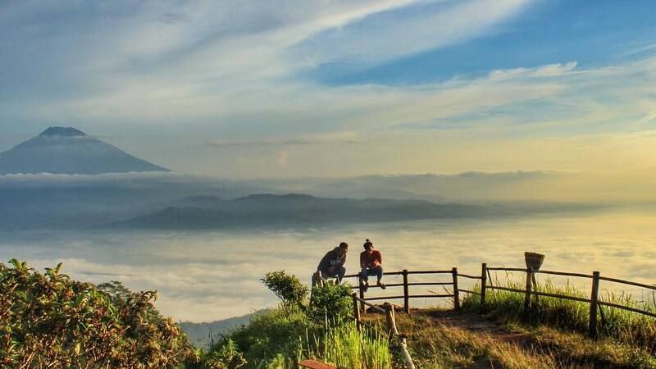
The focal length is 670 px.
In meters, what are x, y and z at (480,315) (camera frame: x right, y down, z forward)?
(4.45, 3.83, 19.53)

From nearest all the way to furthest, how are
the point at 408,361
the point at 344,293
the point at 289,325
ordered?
the point at 408,361, the point at 344,293, the point at 289,325

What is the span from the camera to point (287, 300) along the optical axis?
21781mm

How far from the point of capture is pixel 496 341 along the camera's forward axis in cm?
1520

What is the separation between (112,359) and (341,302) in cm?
848

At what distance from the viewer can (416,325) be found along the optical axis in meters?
17.6

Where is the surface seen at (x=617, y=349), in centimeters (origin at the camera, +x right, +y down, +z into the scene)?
(593, 339, 1368)

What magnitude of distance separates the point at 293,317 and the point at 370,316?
2.25 meters

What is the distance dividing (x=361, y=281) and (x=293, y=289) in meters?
2.22

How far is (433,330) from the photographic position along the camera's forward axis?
16141 millimetres

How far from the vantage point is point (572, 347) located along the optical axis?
14.2 m

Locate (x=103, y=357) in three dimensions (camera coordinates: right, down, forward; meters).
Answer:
(-2.60, 2.01, 7.74)

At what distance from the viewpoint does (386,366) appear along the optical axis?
39.0 ft

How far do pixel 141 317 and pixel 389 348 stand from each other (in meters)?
6.41

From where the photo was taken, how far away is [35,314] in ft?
24.2

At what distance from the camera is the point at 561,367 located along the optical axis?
12.9m

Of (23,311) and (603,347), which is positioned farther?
(603,347)

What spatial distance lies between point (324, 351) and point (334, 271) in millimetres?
7573

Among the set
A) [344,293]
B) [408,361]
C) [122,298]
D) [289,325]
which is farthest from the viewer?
[289,325]

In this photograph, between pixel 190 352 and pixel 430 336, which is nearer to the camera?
pixel 190 352

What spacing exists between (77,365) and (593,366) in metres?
9.79

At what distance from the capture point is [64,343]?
326 inches
